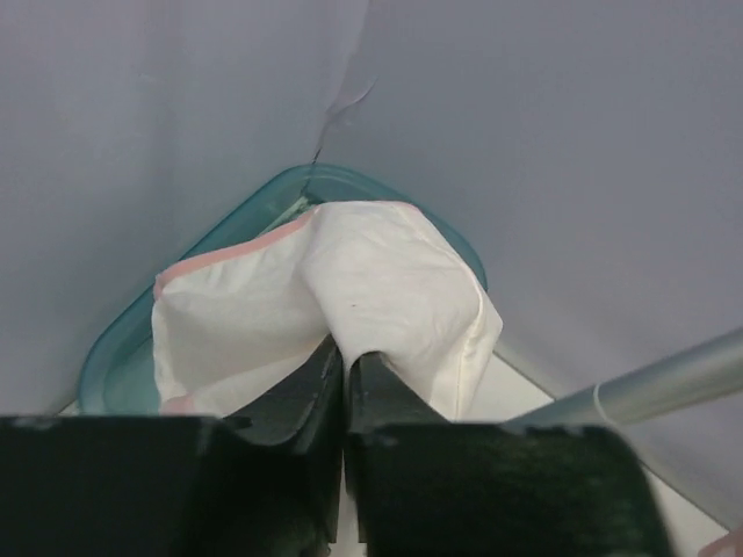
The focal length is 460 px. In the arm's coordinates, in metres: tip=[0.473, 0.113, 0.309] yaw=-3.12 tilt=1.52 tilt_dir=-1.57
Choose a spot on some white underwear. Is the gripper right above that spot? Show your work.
White underwear: pixel (383, 279)
Where the gripper would land: (353, 336)
Offset right in the image ~ 0.004 m
Offset up in the image ~ 0.014 m
Image right, in the arm's axes = (cos(yaw), sin(yaw)) = (cos(-3.12), sin(-3.12)) = (-1.000, -0.022)
Image up, in the arm's axes = (-sin(yaw), cos(yaw)) = (0.022, -1.000)
Move = offset right * image right + offset up * image up = 0.004 * (-1.000, -0.022) + 0.014 * (0.022, -1.000) = (-0.004, -0.014) m
New position = tip + move = (0.473, 0.113) + (-0.004, -0.014) = (0.469, 0.099) m
Distance to move = sqrt((-0.004)**2 + (-0.014)**2) = 0.015 m
Lined up (within 0.02 m)? 0.015 < 0.02, so yes
